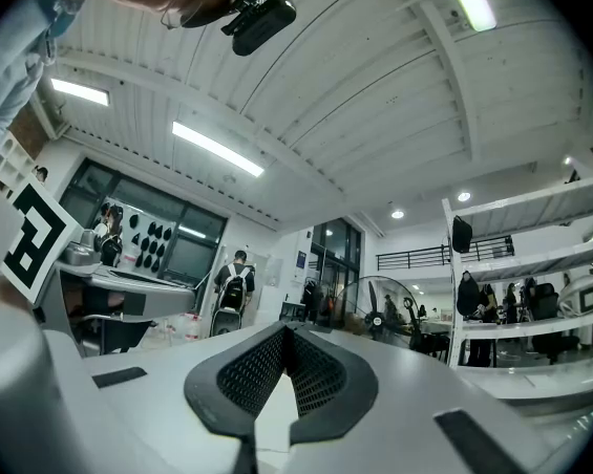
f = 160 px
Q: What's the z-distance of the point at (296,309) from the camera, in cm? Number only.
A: 371.2
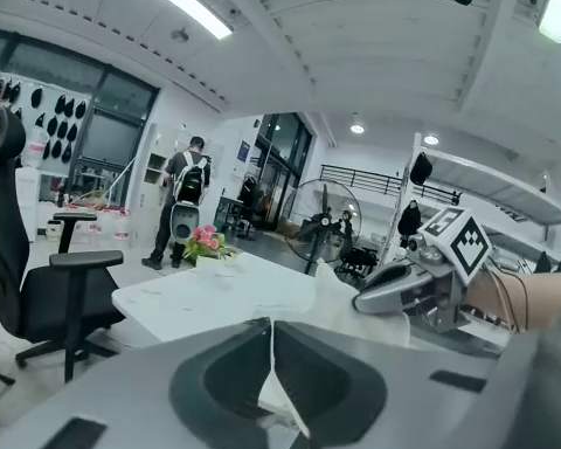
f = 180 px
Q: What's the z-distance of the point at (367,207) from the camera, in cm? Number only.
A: 680.8
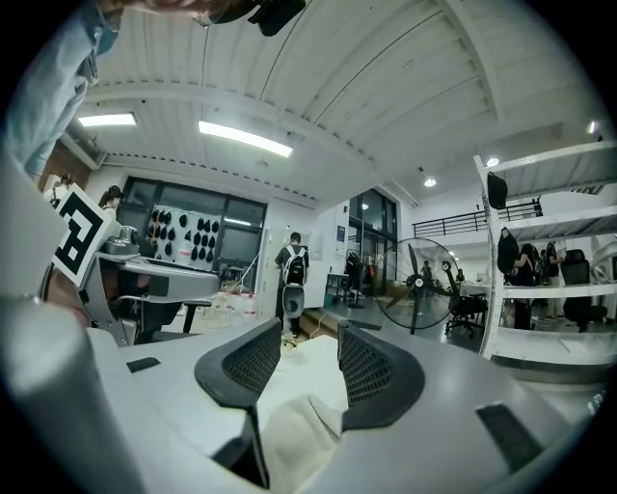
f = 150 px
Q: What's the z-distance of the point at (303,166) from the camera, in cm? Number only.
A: 242.1
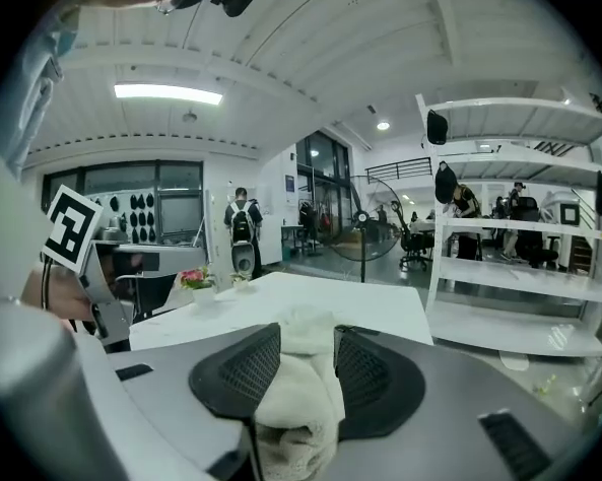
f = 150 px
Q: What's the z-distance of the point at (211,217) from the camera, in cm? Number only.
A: 243.9
